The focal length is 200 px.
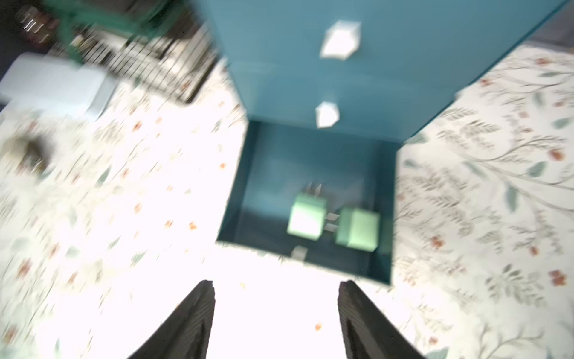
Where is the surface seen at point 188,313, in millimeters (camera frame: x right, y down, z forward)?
(-31, 43, 68)

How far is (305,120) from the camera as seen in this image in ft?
0.710

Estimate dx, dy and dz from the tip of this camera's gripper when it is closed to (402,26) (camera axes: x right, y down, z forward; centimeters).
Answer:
(6.5, -12.6, 1.2)

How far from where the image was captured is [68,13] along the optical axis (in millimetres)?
279

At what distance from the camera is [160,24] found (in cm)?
25.1

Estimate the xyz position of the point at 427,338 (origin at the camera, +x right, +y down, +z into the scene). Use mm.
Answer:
(169, 171, 228)

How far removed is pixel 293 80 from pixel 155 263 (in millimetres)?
286

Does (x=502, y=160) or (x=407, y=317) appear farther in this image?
(x=502, y=160)

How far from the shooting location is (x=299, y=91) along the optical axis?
0.173 metres

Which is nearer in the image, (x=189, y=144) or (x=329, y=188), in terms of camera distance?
(x=329, y=188)

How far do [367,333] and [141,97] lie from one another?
17.45 inches

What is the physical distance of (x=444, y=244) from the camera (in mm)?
252

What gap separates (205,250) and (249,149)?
14.4cm

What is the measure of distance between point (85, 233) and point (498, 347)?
0.546m

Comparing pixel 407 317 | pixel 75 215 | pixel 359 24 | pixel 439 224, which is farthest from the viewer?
pixel 75 215

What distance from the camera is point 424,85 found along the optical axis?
5.48 inches

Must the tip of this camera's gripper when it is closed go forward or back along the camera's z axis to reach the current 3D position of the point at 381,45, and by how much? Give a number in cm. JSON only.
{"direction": "forward", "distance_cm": 2.4}

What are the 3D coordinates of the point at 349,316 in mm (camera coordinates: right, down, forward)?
(30, 57, 88)

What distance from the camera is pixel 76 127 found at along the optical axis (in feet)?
1.172

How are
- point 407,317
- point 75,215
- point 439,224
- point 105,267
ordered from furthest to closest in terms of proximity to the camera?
1. point 75,215
2. point 105,267
3. point 439,224
4. point 407,317

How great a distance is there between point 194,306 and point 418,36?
16.2 cm

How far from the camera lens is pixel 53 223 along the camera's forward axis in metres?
0.310

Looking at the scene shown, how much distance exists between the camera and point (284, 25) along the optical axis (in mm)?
120

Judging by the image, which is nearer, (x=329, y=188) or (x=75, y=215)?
(x=329, y=188)

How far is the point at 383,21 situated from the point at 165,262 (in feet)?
1.087

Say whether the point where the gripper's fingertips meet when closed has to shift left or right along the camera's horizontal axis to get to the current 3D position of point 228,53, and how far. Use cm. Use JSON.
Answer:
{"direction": "left", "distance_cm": 3.8}

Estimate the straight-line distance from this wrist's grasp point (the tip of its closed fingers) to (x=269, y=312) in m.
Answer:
0.188
